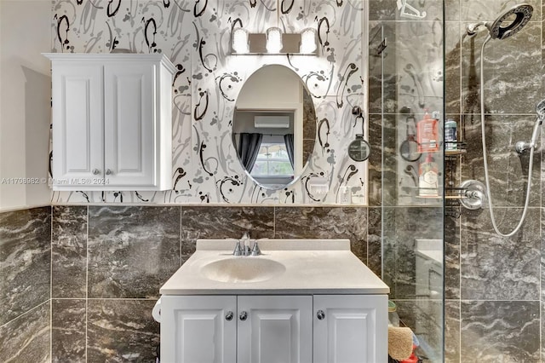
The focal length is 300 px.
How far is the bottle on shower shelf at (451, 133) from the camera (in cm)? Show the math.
Edge pixels: (450, 120), (451, 150)
Real span ≈ 16.7 cm
Span in the image = √((451 - 450)² + (150 - 120)²) = 30 px
Depth = focal length · real span / span in the image = 300 · 16.7 / 30 = 167.0 cm
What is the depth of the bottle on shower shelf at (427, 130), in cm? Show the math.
Edge pixels: (428, 113), (428, 153)
Real span ≈ 16.5 cm
Span in the image = 153 - 113 = 40 px
Depth = focal length · real span / span in the image = 300 · 16.5 / 40 = 123.8 cm
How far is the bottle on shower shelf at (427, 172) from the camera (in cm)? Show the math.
Edge pixels: (428, 153), (429, 197)
Real span ≈ 18.2 cm
Span in the image = √((429 - 428)² + (197 - 153)²) = 44 px
Depth = focal length · real span / span in the image = 300 · 18.2 / 44 = 124.1 cm
